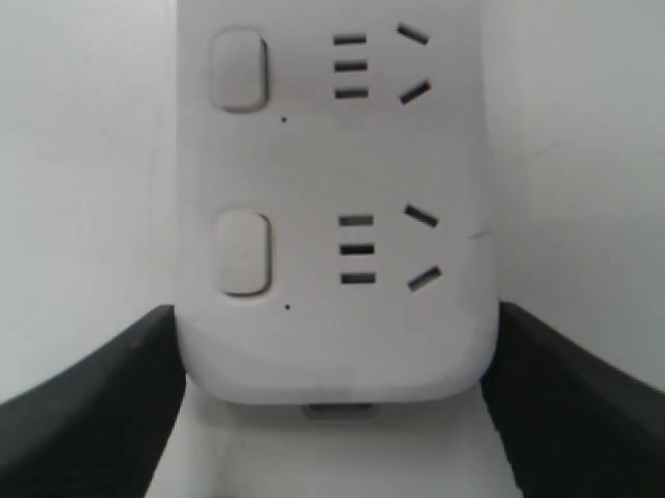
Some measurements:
### For the hand to aim right at the strip at (333, 187), up or down according to its camera?
Up.

### State the lateral offset of the strip at (333, 187) with respect to the gripper tips.
0.1 cm to the left.

